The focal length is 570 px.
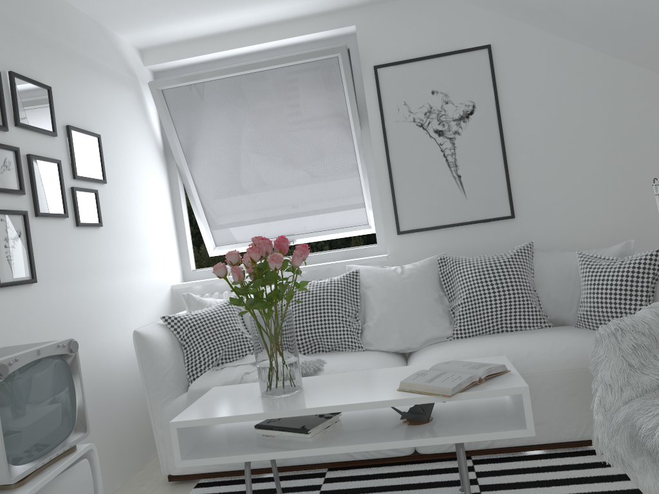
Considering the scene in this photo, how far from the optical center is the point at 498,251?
3.52 metres

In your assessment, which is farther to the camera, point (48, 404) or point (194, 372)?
point (194, 372)

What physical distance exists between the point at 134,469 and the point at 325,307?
131cm

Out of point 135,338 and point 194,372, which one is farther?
point 194,372

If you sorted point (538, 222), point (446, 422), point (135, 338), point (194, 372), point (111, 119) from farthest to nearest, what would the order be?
point (538, 222) → point (111, 119) → point (194, 372) → point (135, 338) → point (446, 422)

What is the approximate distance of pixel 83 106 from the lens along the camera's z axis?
118 inches

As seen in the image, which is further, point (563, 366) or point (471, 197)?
point (471, 197)

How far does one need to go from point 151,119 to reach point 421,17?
1869mm

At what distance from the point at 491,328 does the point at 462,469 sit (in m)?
1.16

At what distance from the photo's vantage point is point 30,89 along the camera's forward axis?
2546mm

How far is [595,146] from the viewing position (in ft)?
11.2

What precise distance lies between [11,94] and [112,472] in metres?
1.81

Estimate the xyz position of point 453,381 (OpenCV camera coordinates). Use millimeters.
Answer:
(403, 436, 1856)

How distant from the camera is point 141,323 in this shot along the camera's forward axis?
3280mm

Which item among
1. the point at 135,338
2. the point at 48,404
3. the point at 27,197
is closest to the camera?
the point at 48,404

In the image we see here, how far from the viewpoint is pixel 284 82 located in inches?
143

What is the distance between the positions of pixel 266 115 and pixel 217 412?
7.48ft

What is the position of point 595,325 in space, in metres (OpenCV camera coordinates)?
(1.27, 0.38, 2.72)

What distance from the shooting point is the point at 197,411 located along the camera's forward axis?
2061 mm

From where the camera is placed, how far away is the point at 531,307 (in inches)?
115

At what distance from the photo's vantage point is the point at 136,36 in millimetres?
3542

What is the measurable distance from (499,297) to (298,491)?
1.36m

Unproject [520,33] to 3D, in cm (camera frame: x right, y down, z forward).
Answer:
(116, -130, 346)
